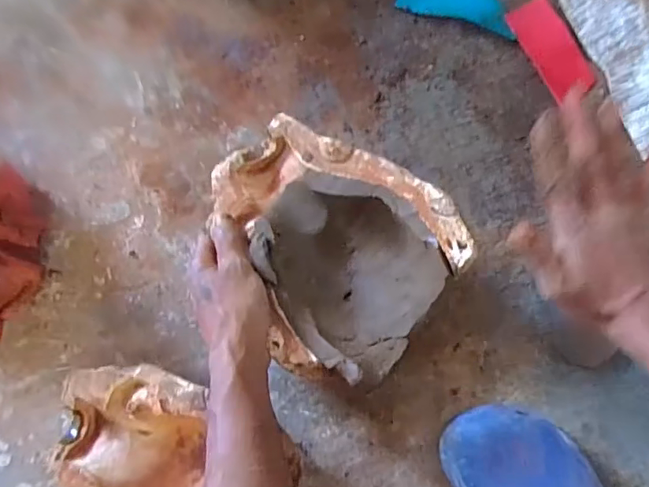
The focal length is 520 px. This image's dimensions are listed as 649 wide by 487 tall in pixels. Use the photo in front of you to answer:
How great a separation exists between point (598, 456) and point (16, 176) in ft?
2.06

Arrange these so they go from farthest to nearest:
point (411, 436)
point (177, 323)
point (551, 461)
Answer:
point (177, 323), point (411, 436), point (551, 461)

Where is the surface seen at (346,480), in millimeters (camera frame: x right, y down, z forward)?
(23, 234, 499)

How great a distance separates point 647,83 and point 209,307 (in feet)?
1.46

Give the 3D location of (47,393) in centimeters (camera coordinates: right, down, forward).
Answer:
(-29.5, 16.2, 57.5)

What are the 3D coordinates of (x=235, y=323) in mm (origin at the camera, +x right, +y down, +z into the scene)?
(-69, 63, 411)

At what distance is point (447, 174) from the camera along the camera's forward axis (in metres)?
0.51

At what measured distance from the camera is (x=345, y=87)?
53.2 cm

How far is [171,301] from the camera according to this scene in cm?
55.4

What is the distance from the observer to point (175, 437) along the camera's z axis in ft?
1.69

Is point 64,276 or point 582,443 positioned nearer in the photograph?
point 582,443

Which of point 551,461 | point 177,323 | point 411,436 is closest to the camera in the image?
point 551,461

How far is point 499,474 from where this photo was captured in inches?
16.50

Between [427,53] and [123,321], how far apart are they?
421mm

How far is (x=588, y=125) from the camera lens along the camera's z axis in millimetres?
396

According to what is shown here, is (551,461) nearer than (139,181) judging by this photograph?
Yes

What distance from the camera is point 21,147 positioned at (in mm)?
595

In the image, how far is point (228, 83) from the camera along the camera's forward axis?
21.96 inches

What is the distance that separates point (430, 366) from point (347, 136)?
24.3 cm

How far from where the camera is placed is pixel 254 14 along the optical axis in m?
0.55

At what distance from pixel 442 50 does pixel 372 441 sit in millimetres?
394

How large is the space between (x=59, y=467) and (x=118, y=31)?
17.51 inches

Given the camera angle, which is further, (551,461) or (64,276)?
(64,276)
